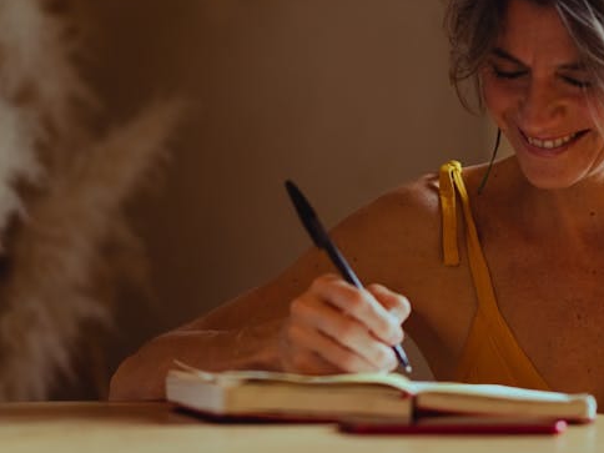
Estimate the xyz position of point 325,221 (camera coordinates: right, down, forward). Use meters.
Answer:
(0.04, -0.01, 2.78)

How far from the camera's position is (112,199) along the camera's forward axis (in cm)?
252

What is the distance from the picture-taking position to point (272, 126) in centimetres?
287

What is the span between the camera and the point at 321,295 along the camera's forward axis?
1.25 metres

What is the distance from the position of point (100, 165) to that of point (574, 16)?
45.3 inches

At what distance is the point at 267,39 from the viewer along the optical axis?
287 cm

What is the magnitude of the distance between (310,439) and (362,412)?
98mm

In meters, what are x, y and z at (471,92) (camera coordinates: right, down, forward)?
(0.27, -0.21, 2.60)

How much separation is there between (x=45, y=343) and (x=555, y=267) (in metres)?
1.01

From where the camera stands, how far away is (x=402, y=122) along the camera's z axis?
8.93 feet

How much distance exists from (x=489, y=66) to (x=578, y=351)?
304 millimetres

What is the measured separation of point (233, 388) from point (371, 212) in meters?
0.67

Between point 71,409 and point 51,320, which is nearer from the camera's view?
point 71,409

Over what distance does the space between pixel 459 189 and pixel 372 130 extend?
0.98m

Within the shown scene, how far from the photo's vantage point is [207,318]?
166 cm

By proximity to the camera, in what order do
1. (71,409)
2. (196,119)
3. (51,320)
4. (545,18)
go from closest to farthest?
(71,409) → (545,18) → (51,320) → (196,119)

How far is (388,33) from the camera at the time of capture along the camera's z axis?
2.73m

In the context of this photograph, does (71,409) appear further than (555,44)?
No

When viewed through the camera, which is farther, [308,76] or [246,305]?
[308,76]

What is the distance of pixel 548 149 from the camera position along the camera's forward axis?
160cm

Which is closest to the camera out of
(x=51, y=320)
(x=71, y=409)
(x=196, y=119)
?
(x=71, y=409)

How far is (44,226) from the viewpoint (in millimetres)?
2493

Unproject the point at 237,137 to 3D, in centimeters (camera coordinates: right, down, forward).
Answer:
(-12, -16, 292)
